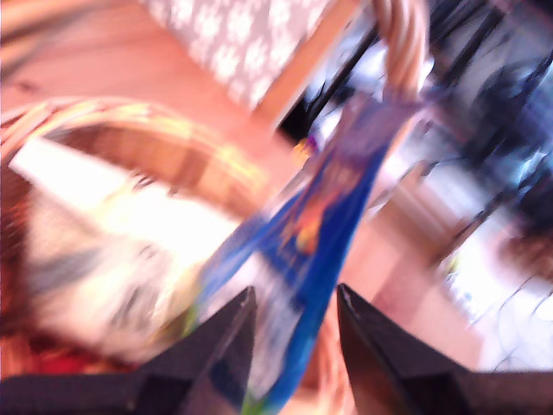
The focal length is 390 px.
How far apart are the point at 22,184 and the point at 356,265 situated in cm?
29.7

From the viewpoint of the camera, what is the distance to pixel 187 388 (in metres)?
0.07

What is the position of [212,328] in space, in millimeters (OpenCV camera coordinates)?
(-18, 30, 100)

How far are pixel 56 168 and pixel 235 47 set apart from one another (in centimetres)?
32.3

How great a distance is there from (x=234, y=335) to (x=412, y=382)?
1.80 inches

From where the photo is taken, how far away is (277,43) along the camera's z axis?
1.373ft

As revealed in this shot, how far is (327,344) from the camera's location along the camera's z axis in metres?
0.19

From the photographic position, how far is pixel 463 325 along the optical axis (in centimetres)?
42.0

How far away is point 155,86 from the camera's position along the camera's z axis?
39.7cm

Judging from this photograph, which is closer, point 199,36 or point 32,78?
point 32,78

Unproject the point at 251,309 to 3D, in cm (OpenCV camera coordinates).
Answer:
(-0.9, 3.0, 12.0)

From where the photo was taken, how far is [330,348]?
0.626ft

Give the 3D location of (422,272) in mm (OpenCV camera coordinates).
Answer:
(157, 67, 437)

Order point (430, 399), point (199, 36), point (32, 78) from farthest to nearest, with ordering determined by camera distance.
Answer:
1. point (199, 36)
2. point (32, 78)
3. point (430, 399)

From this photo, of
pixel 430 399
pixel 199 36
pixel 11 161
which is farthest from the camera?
pixel 199 36

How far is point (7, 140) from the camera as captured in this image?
17.3 cm

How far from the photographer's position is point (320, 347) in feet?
0.63

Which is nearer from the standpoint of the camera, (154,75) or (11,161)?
(11,161)

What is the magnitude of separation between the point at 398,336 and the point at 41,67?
379mm

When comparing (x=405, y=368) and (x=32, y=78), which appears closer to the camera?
(x=405, y=368)

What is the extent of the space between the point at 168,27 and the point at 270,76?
0.460ft

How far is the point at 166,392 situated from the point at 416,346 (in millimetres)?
56

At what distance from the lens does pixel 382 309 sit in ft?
1.24
